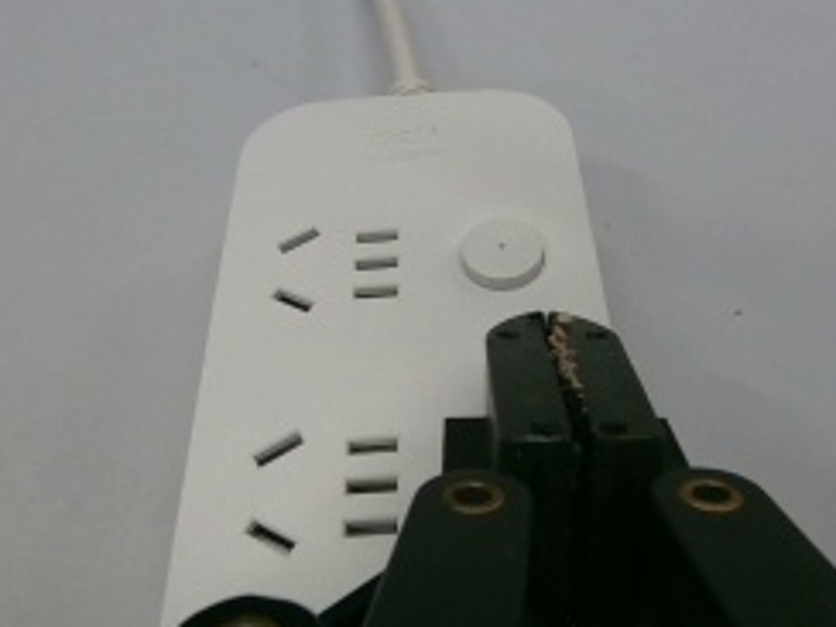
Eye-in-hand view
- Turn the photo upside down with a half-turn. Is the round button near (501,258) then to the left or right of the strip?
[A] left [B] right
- [A] left
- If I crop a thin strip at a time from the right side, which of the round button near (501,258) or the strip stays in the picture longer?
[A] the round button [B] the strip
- [B] the strip
